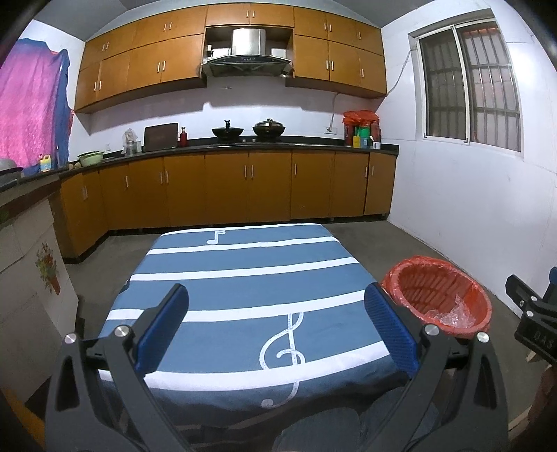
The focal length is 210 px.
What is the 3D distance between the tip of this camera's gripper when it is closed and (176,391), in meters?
0.22

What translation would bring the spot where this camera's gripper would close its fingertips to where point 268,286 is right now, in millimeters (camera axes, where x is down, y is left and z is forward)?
(82, 18, 276)

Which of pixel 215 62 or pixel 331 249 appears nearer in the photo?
pixel 331 249

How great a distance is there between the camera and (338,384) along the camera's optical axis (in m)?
0.22

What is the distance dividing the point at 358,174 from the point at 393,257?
89.1cm

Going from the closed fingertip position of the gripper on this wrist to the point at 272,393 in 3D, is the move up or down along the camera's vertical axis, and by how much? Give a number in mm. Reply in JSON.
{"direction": "down", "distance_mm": 171}

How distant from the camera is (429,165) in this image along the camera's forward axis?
149.6 centimetres

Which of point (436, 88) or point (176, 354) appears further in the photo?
point (436, 88)

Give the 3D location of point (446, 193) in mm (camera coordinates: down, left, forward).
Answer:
(-276, -1398, 1348)

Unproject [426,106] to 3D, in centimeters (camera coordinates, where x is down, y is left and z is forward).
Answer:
(-117.0, -144.0, 143.9)

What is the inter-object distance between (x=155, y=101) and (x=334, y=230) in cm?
237.9

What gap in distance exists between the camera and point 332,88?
197.3 centimetres

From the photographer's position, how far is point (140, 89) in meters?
1.48

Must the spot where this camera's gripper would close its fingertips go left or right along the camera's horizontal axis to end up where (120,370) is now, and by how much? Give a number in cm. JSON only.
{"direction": "left", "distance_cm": 5.1}

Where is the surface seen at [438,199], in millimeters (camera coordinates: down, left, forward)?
(-238, -1381, 1441)

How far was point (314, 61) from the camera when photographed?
162.5cm

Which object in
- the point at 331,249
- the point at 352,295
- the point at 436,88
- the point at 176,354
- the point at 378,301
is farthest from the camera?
the point at 436,88

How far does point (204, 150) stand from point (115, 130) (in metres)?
1.40

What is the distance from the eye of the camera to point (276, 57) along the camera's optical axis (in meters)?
1.49

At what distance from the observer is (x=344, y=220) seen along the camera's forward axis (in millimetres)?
2185

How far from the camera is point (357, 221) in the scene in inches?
85.25

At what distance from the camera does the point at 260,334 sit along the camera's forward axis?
0.957ft

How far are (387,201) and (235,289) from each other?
2182mm

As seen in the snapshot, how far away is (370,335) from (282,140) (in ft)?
7.27

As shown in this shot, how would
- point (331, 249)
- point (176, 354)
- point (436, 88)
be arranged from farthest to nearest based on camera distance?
point (436, 88) → point (331, 249) → point (176, 354)

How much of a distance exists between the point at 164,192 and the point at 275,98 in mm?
1516
